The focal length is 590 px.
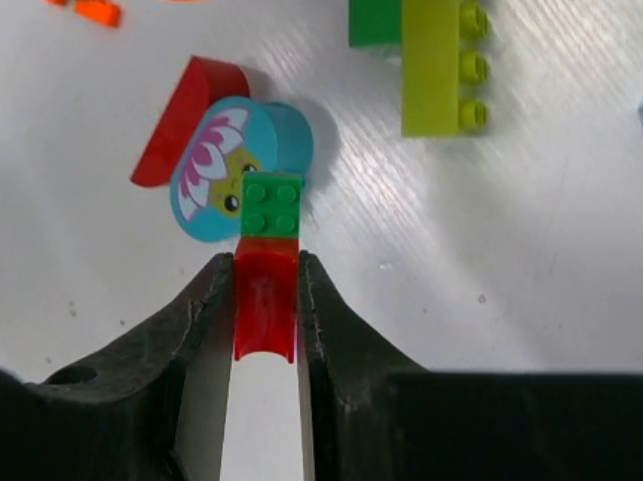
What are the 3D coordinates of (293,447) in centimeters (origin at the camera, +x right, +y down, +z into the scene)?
(-1.3, 9.4, 27.2)

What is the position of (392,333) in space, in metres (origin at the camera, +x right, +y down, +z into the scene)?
(0.029, 0.037, 0.244)

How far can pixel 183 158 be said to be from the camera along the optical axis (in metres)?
0.238

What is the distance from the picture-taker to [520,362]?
22.4 cm

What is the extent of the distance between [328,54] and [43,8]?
0.582 feet

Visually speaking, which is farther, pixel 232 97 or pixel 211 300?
pixel 232 97

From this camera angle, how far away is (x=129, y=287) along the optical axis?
0.302 meters

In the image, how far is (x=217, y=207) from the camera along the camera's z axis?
23.4cm

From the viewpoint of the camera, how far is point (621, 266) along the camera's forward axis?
0.205m

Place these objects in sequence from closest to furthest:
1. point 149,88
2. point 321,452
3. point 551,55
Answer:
1. point 321,452
2. point 551,55
3. point 149,88

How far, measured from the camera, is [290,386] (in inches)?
10.56

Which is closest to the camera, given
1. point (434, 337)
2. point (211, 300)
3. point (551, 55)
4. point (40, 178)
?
point (211, 300)

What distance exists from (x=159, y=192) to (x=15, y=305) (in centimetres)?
13.6

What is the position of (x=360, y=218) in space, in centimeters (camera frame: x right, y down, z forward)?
(1.6, -0.9, 24.2)

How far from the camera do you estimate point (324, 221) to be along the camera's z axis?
250mm

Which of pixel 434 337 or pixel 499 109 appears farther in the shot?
pixel 434 337

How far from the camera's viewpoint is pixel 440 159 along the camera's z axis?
0.225m

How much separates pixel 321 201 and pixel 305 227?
0.047 ft

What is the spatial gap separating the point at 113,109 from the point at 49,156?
0.055 metres

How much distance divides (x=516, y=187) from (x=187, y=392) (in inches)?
6.60

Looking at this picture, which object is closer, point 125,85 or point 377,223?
point 377,223

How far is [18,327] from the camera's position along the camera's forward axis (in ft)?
1.136

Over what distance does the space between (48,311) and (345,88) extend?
219 mm
